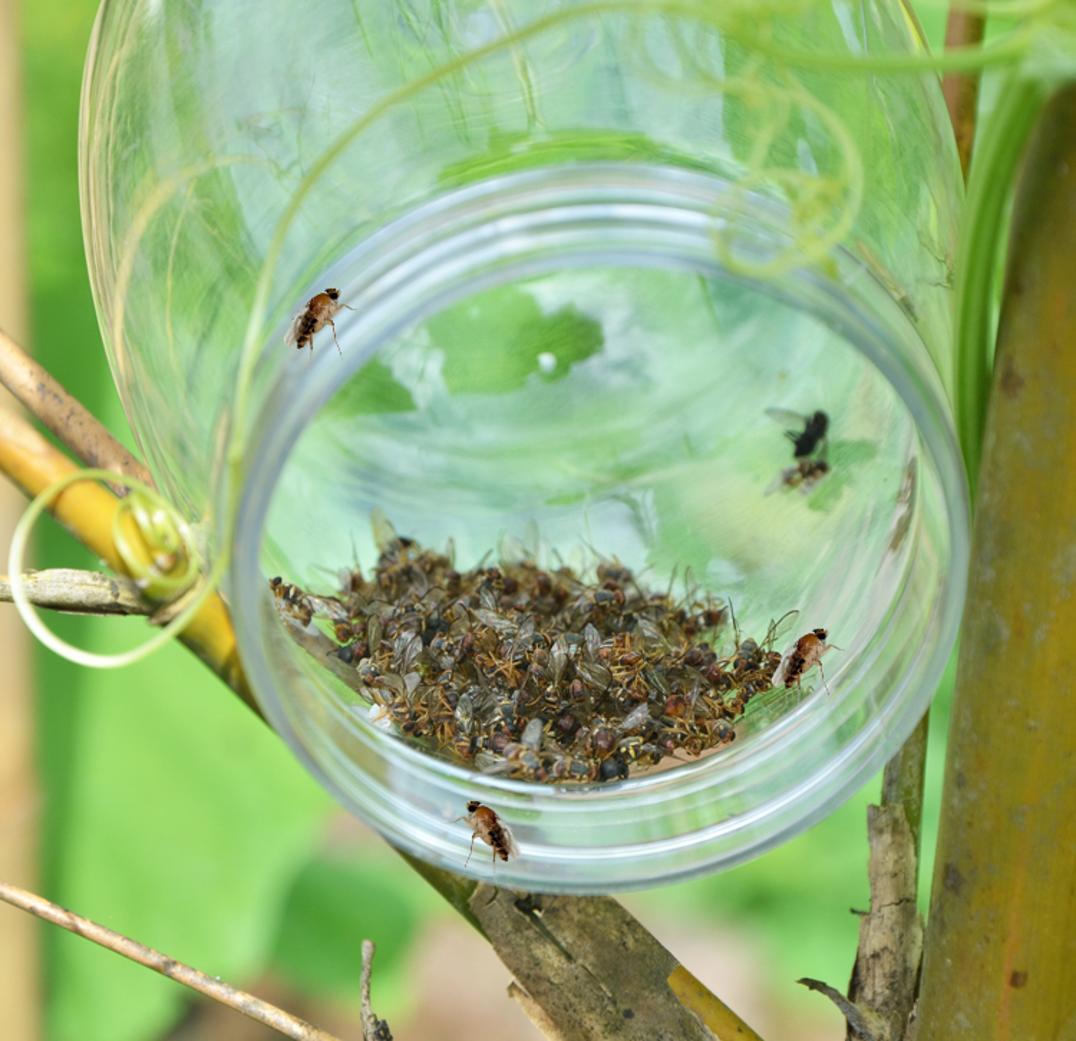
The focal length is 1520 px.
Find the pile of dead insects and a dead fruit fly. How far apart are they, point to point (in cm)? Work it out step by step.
Pile of dead insects: at (534, 662), depth ≈ 18.3 cm
Dead fruit fly: at (316, 319), depth ≈ 15.3 cm
Gap across the image ≈ 4.3 cm
Depth gap = 18.3 - 15.3 = 3.0 cm
Straight-line distance = √(gap across the image² + depth gap²) = √(4.3² + 3.0²) = 5.2 cm
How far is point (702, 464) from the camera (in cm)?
19.9
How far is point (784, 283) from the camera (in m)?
0.137
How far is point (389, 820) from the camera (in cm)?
16.1
